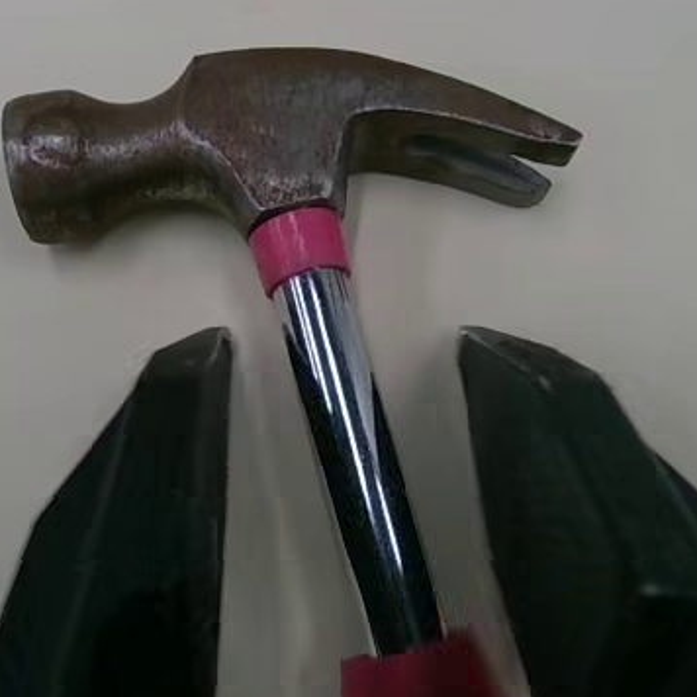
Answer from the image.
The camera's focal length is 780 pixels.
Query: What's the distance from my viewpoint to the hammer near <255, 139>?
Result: Roughly 10.0 centimetres.
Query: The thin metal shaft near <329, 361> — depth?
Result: Looks like 9.3 centimetres.
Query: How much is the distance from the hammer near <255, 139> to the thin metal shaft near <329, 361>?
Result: It comes to 3.0 centimetres.
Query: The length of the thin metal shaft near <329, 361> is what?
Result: Around 4.4 centimetres, longest side.
